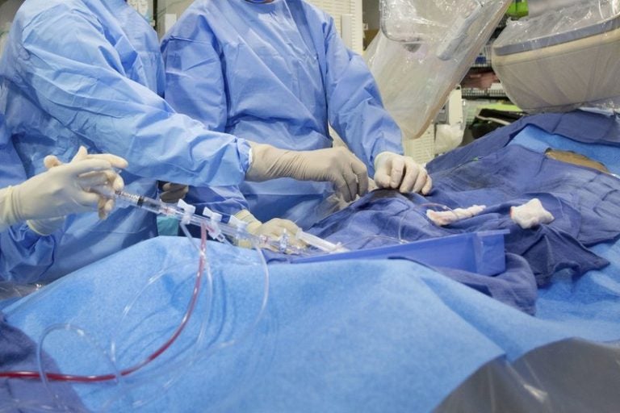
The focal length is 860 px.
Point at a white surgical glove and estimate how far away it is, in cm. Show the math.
Pixel: (64, 190)
Edges: (2, 216), (126, 164)
Apparent size = √((126 - 2)² + (216 - 164)²) = 134 px
Physical size ≈ 23.1 cm
Depth = focal length · physical size / apparent size = 860 · 23.1 / 134 = 148.3 cm
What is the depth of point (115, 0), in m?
1.848
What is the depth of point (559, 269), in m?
1.548
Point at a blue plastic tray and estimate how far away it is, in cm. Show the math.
Pixel: (439, 252)
Edges: (292, 260), (504, 251)
Apparent size = √((504 - 292)² + (260 - 251)²) = 212 px
Physical size ≈ 35.8 cm
Depth = focal length · physical size / apparent size = 860 · 35.8 / 212 = 145.2 cm
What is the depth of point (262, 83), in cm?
210.4
